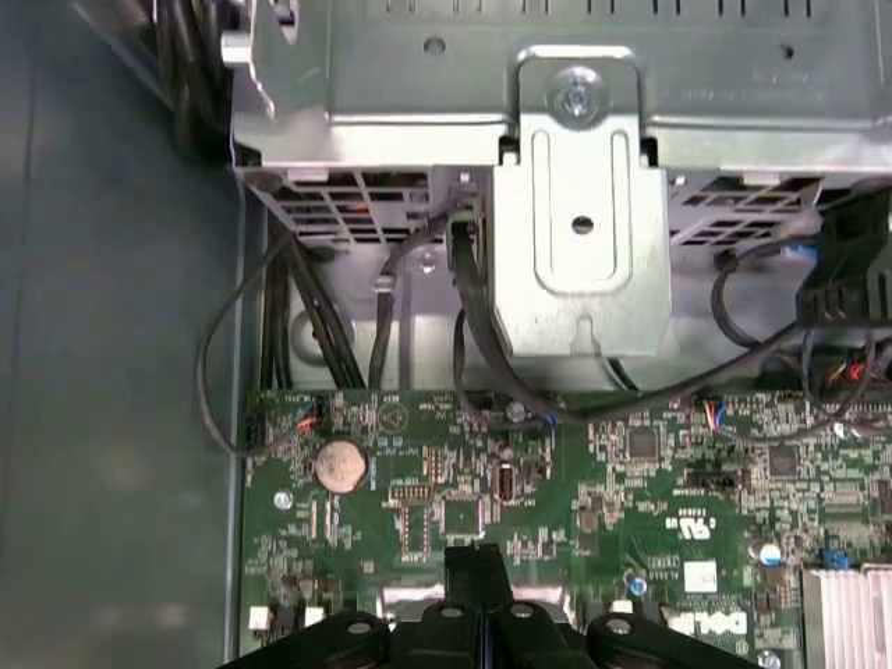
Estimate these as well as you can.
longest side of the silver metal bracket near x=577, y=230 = 0.083 metres
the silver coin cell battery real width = 0.020 metres
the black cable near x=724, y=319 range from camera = 0.216 metres
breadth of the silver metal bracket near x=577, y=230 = 0.048 metres
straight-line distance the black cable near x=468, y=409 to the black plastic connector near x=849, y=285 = 0.135 metres
